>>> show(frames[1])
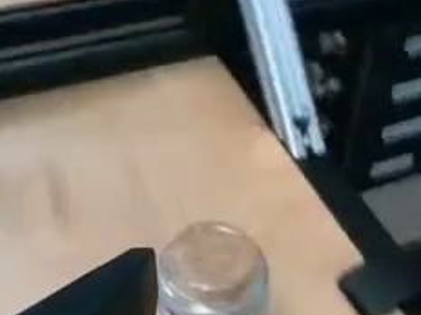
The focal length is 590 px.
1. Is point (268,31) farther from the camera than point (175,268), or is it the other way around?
point (268,31)
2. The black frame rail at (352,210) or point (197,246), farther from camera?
the black frame rail at (352,210)
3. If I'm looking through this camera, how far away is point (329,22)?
0.416 metres
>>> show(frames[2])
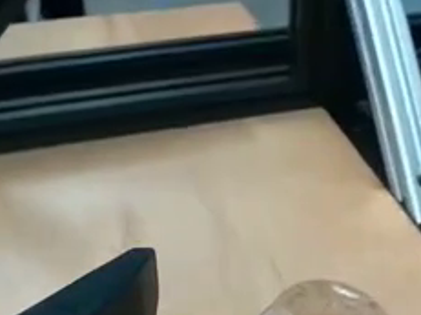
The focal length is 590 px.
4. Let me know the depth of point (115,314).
0.084 metres
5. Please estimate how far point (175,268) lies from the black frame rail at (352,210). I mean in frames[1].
0.123 metres
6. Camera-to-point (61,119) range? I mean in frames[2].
0.311 metres
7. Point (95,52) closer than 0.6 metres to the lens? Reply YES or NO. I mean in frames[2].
YES
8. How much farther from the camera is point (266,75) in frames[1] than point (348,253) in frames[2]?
0.094 metres
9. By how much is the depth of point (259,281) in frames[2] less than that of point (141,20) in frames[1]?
0.173 metres
